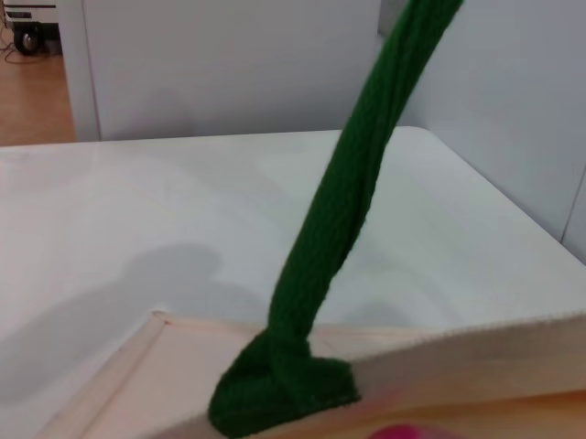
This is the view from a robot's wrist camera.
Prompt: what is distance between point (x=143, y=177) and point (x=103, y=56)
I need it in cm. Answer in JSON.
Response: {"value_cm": 19.9}

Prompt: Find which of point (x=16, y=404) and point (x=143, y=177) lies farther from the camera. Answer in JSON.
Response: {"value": "point (x=143, y=177)"}

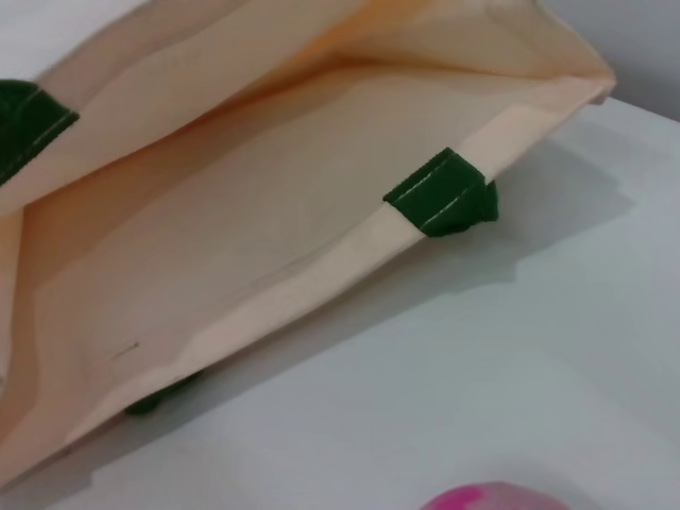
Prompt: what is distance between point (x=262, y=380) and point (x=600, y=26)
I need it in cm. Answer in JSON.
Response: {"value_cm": 32.0}

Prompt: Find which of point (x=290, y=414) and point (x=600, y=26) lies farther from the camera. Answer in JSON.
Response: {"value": "point (x=600, y=26)"}

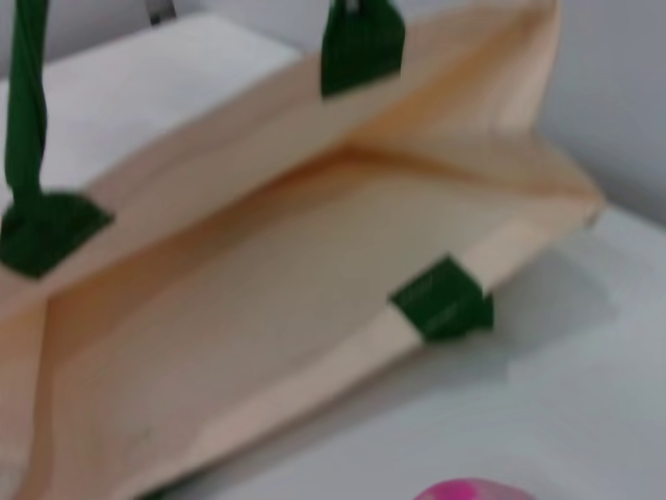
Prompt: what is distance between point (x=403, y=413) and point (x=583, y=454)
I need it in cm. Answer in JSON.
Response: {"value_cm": 8.9}

